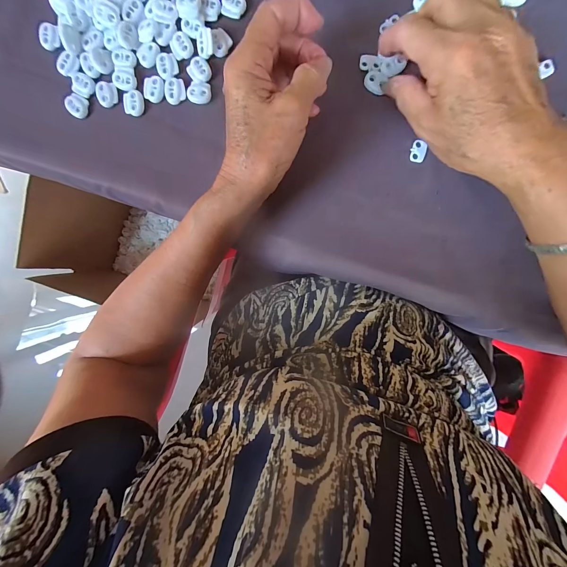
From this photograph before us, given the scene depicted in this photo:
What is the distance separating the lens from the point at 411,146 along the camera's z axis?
0.25 m

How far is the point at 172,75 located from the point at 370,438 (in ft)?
1.11

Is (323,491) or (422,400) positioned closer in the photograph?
(323,491)

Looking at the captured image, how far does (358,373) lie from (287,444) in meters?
0.09

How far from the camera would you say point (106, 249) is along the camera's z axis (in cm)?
74.5

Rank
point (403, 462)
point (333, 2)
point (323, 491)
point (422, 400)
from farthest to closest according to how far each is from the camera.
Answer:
point (333, 2)
point (422, 400)
point (403, 462)
point (323, 491)

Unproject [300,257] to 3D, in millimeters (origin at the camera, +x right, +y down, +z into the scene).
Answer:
(16, -26, 273)

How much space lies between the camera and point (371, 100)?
24.7 centimetres

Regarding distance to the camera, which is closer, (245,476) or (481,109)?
(245,476)

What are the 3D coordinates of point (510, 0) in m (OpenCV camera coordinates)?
(0.185, -0.231, 0.228)

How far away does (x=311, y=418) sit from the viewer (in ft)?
0.57

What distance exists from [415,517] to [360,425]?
50mm

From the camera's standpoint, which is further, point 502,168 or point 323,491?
point 502,168

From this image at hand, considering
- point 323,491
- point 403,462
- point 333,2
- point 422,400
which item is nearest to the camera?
point 323,491

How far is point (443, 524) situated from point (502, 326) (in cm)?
19.8

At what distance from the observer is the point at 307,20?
19.7 cm

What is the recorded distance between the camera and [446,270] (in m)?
0.26

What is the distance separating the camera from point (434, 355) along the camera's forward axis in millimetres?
258

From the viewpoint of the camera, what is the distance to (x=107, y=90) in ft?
0.87

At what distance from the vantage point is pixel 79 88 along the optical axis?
0.881 ft

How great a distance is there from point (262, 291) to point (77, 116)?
0.25 metres

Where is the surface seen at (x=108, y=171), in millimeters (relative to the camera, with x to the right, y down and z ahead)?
(-175, -113, 280)

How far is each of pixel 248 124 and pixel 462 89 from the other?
138mm
